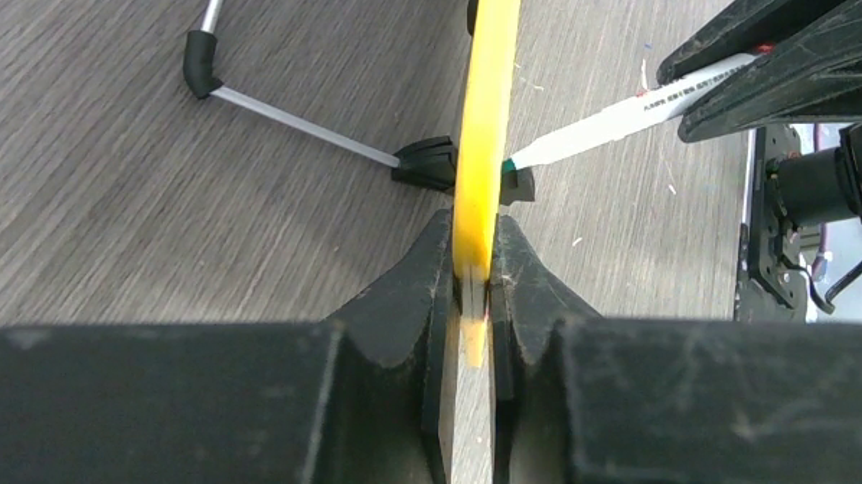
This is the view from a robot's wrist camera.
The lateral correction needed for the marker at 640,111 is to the right.
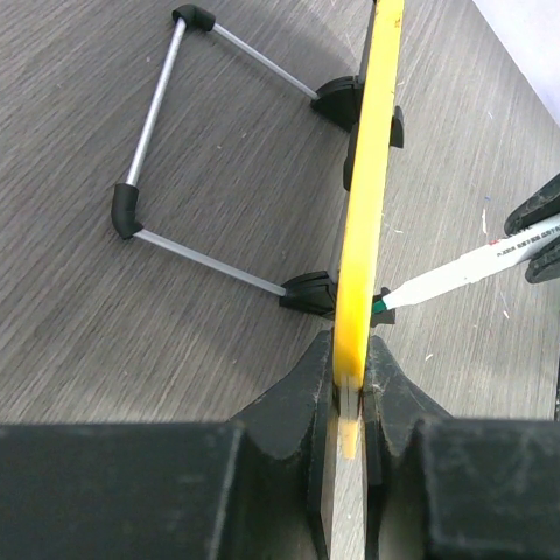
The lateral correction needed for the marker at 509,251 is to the right.
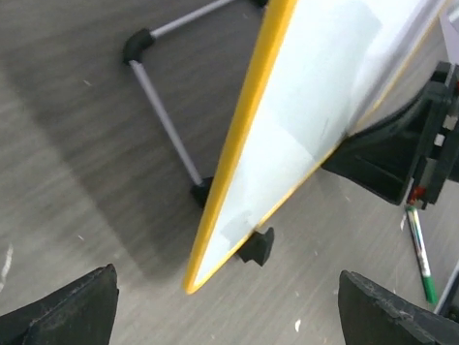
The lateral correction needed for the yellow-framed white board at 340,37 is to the right.
